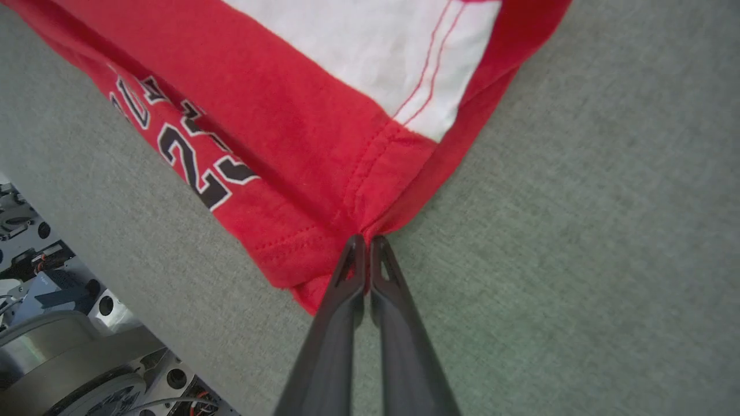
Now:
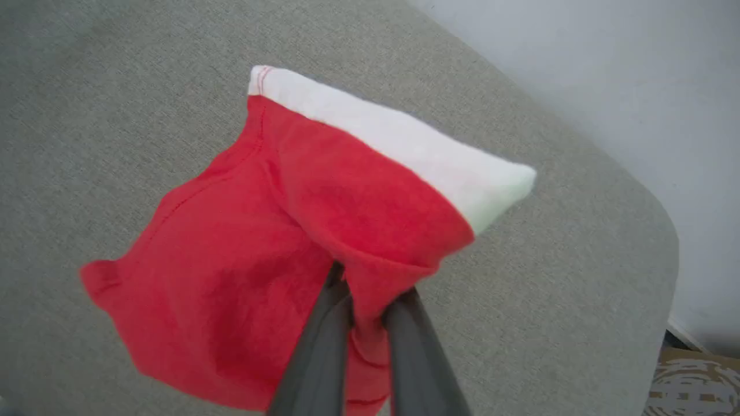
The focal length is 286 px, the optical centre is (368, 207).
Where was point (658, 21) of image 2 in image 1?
out of view
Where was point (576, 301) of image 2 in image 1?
out of view
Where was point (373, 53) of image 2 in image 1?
out of view
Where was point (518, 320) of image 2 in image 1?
out of view
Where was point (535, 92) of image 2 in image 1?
out of view
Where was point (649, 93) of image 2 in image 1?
out of view
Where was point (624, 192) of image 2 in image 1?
out of view
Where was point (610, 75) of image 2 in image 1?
out of view
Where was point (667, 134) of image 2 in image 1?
out of view
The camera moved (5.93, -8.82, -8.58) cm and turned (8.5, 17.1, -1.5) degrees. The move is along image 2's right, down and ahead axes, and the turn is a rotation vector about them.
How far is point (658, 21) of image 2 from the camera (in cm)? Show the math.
In image 1: out of view, so can't triangulate
Estimated depth: about 27.8 cm
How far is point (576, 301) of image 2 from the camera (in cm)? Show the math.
In image 1: out of view, so can't triangulate
Estimated depth: about 25.7 cm
